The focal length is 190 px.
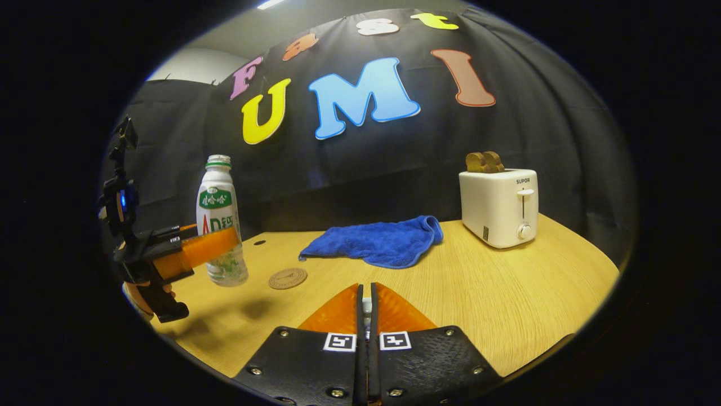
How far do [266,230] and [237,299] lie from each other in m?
0.529

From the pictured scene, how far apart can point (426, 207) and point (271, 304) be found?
50.8cm

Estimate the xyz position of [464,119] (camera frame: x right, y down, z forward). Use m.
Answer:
(0.335, -0.324, 0.437)

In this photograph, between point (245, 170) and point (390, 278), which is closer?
point (390, 278)

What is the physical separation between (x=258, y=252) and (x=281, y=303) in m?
0.361

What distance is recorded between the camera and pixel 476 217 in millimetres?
342

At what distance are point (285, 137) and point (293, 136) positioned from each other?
0.037 metres

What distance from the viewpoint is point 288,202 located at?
0.679 metres

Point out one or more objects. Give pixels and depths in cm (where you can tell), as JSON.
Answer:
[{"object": "lid", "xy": [366, 307]}, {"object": "table", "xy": [507, 292]}, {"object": "round coaster", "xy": [288, 278], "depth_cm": 34.0}, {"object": "blue cloth", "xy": [377, 242], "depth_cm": 41.0}]

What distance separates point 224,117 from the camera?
2.110 feet

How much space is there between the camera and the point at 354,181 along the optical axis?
58.2 centimetres

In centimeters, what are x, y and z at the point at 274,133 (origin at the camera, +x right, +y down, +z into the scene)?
(-35.4, -34.8, 61.4)

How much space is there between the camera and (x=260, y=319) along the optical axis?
0.194m

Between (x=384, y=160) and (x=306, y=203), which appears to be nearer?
(x=384, y=160)

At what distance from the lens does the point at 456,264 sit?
0.271m

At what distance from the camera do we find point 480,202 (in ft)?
1.024

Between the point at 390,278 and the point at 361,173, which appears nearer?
the point at 390,278

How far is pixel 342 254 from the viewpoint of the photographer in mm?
427
